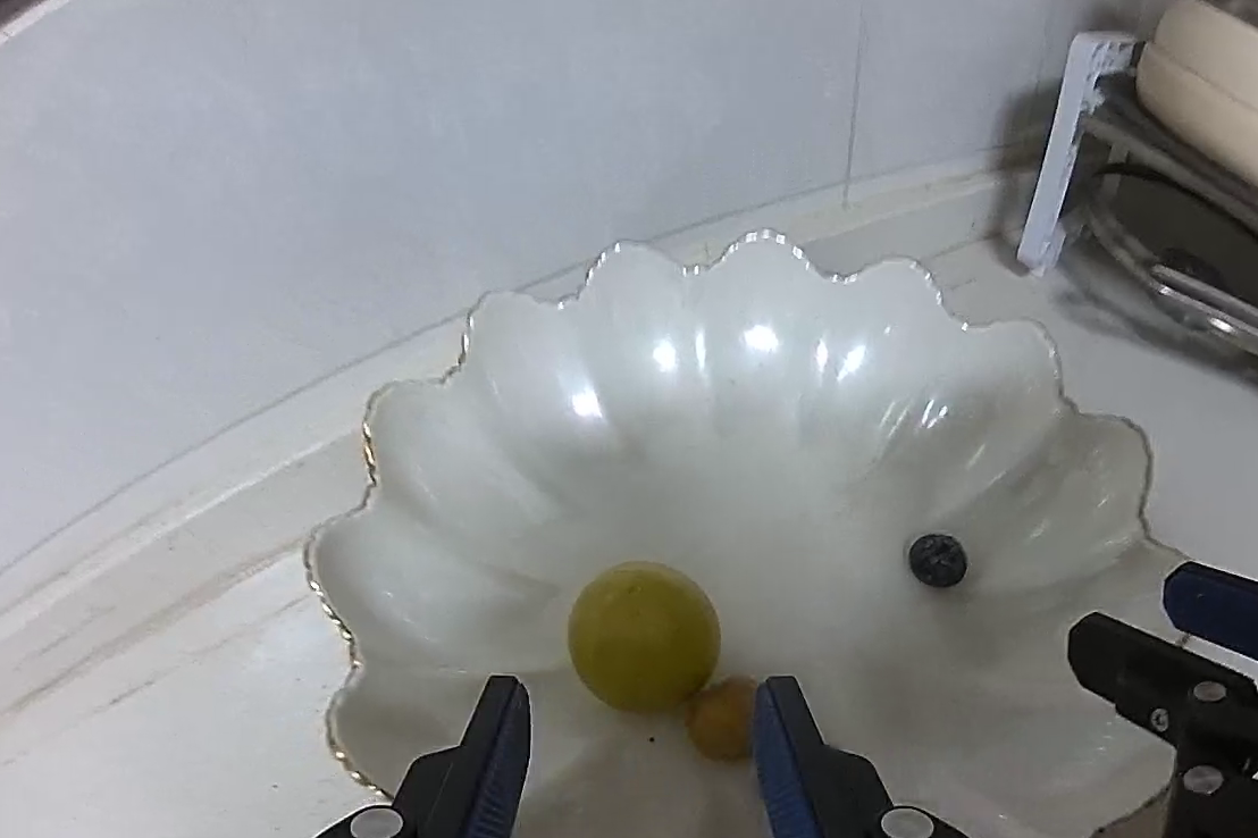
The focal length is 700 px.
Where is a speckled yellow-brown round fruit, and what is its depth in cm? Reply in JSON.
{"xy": [645, 625], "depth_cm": 20.2}
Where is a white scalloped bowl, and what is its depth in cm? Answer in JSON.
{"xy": [759, 425], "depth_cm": 30.0}
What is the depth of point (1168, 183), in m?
0.376
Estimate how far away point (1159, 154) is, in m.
0.254
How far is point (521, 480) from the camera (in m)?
0.275
